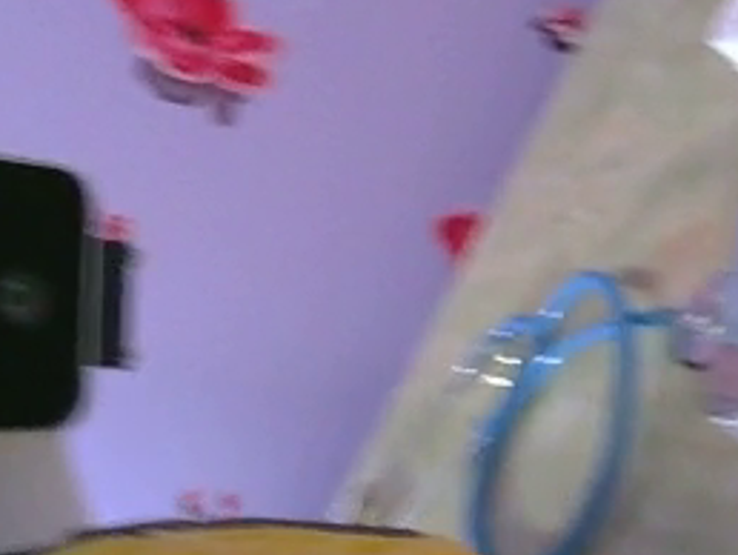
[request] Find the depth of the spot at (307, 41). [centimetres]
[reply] 79.5 cm
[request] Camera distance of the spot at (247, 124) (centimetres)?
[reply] 78.5 cm
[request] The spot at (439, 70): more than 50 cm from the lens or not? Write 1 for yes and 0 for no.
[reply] 1
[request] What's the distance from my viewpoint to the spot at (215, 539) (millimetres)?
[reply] 144 mm
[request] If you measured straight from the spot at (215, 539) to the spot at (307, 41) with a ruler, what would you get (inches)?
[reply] 26.8 in
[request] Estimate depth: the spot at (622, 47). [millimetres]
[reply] 692 mm
